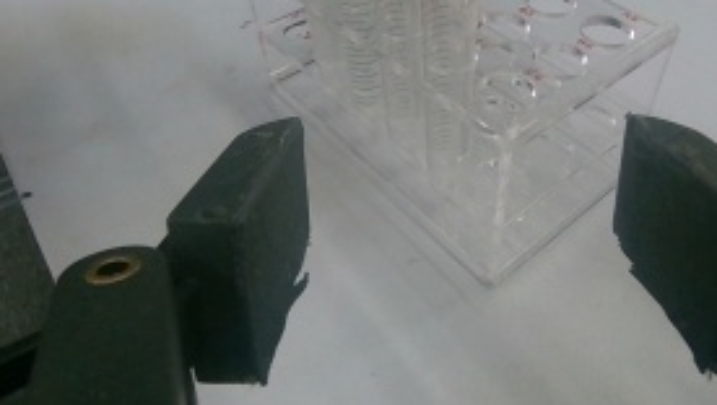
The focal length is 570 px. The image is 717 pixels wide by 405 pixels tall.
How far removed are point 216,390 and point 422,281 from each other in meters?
0.07

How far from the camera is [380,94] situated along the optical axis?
0.20m

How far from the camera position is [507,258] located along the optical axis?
0.20 m

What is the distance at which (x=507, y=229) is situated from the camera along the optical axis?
20.2 cm

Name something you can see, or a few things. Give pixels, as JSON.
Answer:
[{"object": "clear rack", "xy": [536, 112]}]

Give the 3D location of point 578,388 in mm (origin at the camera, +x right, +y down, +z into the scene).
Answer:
(68, 58, 173)

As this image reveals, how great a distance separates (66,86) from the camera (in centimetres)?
29.6

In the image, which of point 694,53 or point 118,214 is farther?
point 694,53

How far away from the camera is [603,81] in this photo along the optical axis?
0.514ft

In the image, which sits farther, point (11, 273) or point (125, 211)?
point (11, 273)

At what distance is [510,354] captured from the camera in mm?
182

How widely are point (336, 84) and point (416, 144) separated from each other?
0.05 meters

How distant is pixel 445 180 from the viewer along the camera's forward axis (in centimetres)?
20.1

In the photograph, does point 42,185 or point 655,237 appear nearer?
point 655,237

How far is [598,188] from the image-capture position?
216 mm

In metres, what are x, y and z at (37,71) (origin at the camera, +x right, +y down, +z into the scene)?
(-0.164, -0.068, 0.307)

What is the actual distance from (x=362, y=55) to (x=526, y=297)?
10.1 centimetres

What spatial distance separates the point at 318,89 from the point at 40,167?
125 mm
